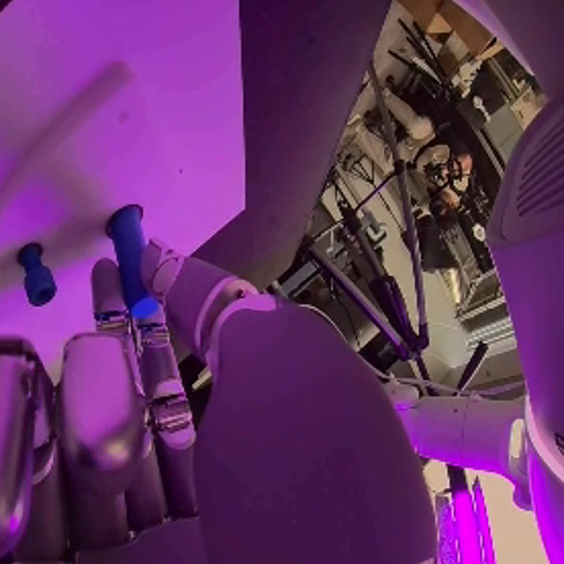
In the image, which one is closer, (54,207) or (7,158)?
(7,158)

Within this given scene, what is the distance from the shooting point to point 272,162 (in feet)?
0.753

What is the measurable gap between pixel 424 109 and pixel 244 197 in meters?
2.490

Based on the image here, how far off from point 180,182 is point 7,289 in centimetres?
10.4

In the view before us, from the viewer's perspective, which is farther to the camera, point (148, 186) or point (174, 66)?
point (148, 186)

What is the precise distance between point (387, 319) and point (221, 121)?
2.149ft

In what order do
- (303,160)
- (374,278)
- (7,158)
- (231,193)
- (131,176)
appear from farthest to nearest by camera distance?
1. (374,278)
2. (303,160)
3. (231,193)
4. (131,176)
5. (7,158)

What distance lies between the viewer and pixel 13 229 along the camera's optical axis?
75 mm

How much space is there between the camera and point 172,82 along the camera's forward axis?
102mm

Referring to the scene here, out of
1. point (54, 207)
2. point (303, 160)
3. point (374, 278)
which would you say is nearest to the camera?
point (54, 207)

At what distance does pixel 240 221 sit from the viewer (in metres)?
0.268

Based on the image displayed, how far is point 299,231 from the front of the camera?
47.4 cm

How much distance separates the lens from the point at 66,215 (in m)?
0.095

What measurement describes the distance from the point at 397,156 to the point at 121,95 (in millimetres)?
717

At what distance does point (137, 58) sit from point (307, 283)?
1.489 m

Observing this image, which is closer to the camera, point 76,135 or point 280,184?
point 76,135

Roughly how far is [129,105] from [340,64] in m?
0.155

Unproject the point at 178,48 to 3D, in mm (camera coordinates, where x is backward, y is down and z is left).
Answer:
(-93, -76, 35)

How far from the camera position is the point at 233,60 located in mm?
120

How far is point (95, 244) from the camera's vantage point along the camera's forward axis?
0.403ft

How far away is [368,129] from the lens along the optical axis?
266.5 centimetres

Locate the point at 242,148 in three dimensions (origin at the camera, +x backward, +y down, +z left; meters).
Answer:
(-0.181, -0.072, 0.024)

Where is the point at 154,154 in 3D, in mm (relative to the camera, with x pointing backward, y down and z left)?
(-120, -52, 58)
